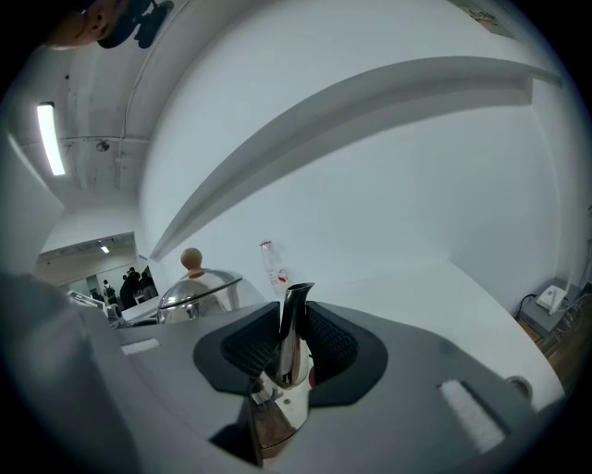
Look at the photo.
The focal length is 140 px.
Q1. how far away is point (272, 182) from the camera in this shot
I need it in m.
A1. roughly 0.622 m

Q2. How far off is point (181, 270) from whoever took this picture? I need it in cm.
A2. roughly 141.2 cm

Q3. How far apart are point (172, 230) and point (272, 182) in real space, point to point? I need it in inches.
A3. roughly 48.9 in

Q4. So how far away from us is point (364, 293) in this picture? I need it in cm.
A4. roughly 50.7 cm

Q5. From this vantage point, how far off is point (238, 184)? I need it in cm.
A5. roughly 71.8 cm

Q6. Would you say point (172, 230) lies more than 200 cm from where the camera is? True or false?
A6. false

